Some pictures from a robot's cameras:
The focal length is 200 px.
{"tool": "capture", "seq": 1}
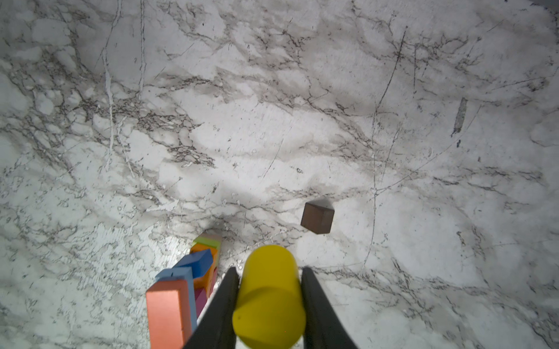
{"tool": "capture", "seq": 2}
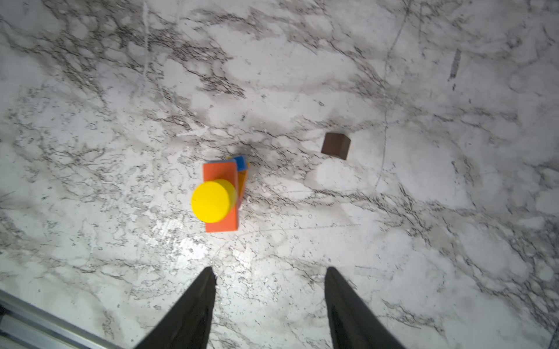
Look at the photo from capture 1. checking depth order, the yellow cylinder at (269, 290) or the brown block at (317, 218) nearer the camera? the yellow cylinder
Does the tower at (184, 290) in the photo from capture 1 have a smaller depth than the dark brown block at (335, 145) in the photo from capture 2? yes
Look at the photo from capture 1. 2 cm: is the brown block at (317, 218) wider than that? yes
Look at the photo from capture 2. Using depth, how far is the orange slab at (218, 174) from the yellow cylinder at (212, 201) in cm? 3.7 cm
